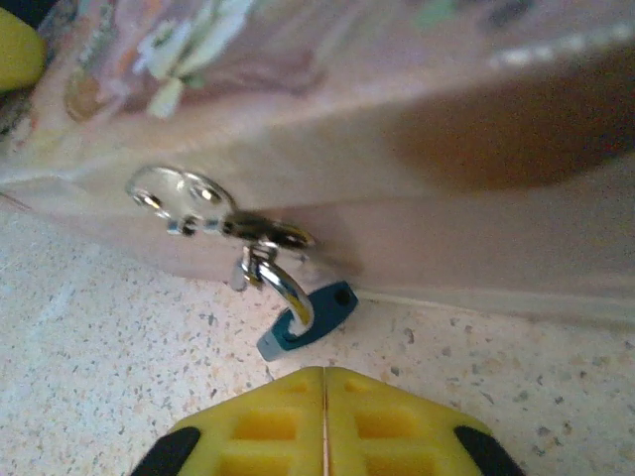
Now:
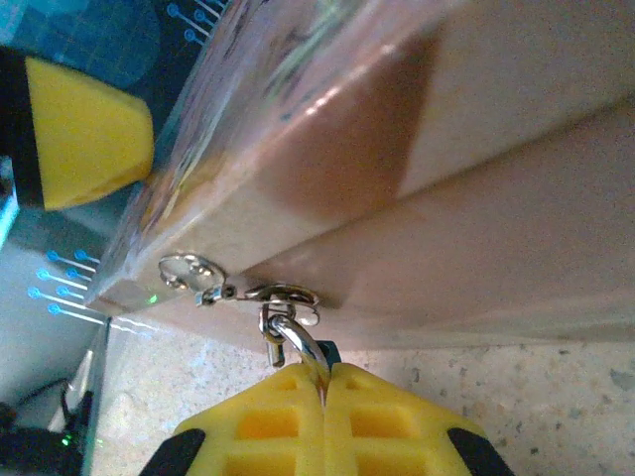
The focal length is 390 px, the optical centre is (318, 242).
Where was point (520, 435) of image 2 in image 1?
[542, 387]
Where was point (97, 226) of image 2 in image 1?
out of view
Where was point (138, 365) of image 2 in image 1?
out of view
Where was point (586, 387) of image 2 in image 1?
[608, 336]
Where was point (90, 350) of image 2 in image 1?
out of view
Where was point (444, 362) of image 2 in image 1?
[445, 321]
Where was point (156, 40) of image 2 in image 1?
out of view
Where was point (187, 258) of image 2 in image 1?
moved
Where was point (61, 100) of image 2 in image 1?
out of view
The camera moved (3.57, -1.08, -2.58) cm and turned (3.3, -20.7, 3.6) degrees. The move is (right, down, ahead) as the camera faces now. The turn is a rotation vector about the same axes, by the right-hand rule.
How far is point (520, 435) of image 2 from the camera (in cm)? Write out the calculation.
Same point in image 1: (542, 387)
Lens distortion: small
Corrected for the turn = (542, 387) rotated by (-3.3, 20.7, -3.6) degrees = (820, 449)
Parallax in x = 820 − 520 = 300 px
Pixels from centre = 820 − 318 = 502 px
Depth = (focal length × move right − pixels from centre × move ahead) ÷ parallax = (390 × 3.57 − 502 × (-2.58)) ÷ 300 = (1392.3 − (-1295.16)) ÷ 300 = 2687.46 ÷ 300 = 9.0 cm
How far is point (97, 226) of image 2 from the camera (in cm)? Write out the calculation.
Same point in image 1: out of view, so can't triangulate
Estimated depth ≈ 68.7 cm
